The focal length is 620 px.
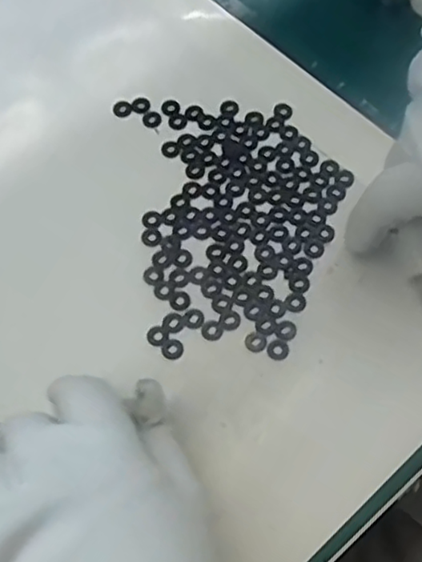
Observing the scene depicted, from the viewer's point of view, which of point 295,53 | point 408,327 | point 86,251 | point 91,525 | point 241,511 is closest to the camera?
point 91,525

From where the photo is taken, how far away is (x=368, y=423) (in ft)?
0.90

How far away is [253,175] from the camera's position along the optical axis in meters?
0.35

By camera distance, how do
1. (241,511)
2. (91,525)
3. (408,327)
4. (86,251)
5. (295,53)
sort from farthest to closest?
(295,53) → (86,251) → (408,327) → (241,511) → (91,525)

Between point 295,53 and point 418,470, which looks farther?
point 295,53

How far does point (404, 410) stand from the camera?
10.93 inches

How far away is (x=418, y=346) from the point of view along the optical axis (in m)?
0.29

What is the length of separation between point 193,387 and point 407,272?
122mm

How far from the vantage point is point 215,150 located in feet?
1.19

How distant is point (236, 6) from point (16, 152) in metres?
0.17

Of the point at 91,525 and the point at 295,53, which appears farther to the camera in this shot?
the point at 295,53

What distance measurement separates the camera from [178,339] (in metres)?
0.31

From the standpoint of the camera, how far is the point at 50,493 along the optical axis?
0.19 metres

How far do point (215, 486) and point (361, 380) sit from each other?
0.09 metres

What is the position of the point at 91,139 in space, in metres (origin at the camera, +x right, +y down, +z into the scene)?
(-0.066, -0.077, 0.380)

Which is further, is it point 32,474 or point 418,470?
point 418,470

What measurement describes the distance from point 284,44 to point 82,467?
0.29m

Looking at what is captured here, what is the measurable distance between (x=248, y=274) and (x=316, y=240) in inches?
1.62

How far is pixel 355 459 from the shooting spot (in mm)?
268

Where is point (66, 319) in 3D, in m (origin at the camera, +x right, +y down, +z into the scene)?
(-0.070, 0.022, 0.318)

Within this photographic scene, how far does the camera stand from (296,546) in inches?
9.92

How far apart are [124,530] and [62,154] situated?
9.56 inches

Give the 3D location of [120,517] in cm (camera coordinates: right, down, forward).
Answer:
(-2.9, 7.7, 19.4)
